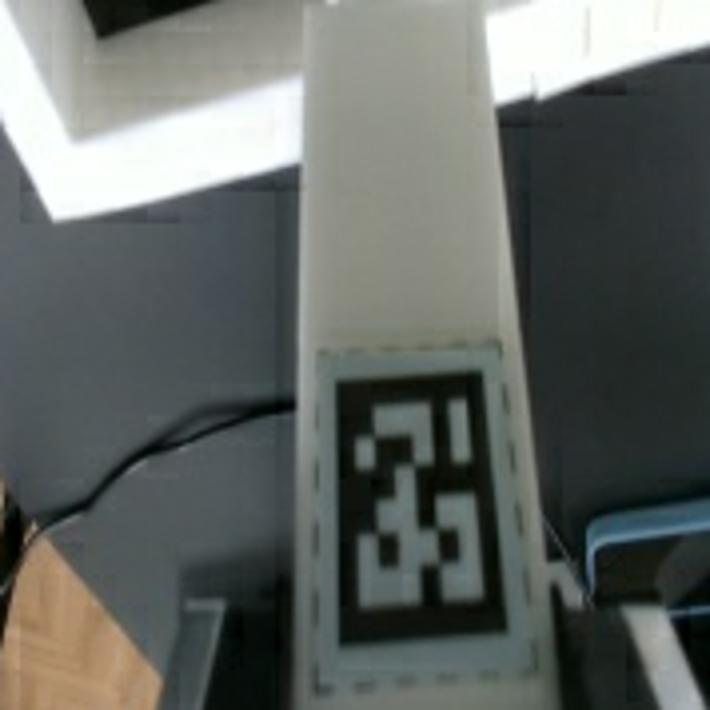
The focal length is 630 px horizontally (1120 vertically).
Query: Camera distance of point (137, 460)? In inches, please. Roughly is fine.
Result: 15
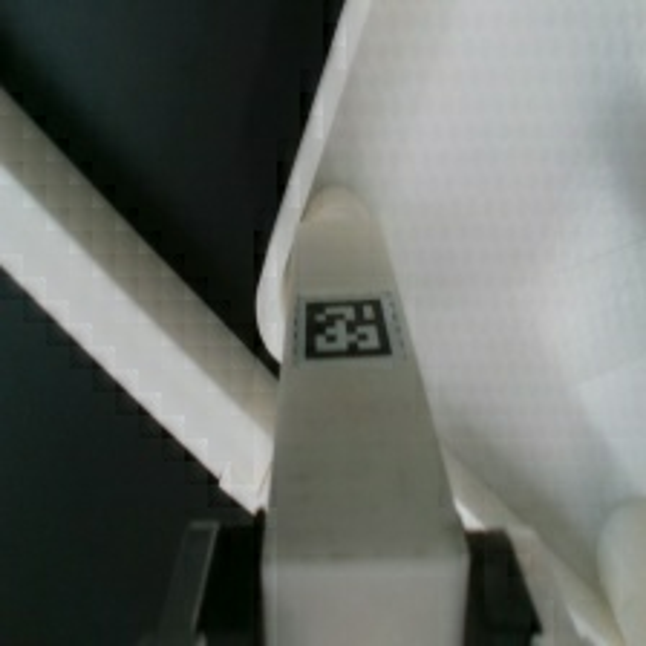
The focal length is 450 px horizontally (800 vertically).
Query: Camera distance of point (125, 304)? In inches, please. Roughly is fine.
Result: 7
